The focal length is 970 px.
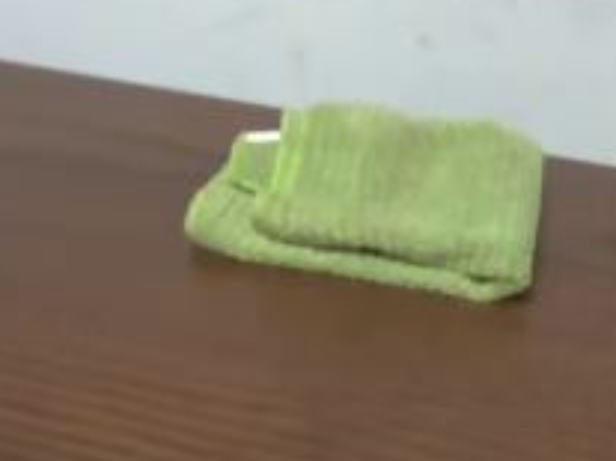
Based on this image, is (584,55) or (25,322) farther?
(584,55)

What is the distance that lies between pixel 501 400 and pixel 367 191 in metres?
0.14

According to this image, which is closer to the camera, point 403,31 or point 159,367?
point 159,367

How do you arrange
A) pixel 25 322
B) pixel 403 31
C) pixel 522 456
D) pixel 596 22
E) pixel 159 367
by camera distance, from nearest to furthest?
pixel 522 456 → pixel 159 367 → pixel 25 322 → pixel 596 22 → pixel 403 31

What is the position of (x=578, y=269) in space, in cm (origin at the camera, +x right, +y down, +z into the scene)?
(13.9, 1.9, 48.7)

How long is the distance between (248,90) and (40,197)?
0.18 meters

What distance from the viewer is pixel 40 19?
0.72m

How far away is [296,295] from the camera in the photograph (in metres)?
0.47

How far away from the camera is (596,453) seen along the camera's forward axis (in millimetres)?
357

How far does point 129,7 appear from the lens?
696 mm

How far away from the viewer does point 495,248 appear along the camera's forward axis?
1.499 ft

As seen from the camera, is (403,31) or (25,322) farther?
(403,31)

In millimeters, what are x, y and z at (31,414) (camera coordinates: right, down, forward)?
(-100, 70, 392)

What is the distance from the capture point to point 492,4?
0.61 m

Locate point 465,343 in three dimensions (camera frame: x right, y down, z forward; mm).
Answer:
(70, 50, 428)

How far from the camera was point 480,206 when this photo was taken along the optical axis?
0.48m

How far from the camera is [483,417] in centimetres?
38.1

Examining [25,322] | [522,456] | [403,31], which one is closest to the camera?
[522,456]

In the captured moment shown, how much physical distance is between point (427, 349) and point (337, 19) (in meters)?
0.29

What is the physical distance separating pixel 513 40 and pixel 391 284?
218 millimetres

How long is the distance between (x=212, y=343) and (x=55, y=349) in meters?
0.06

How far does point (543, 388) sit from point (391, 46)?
0.31 metres

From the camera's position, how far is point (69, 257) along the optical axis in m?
0.50
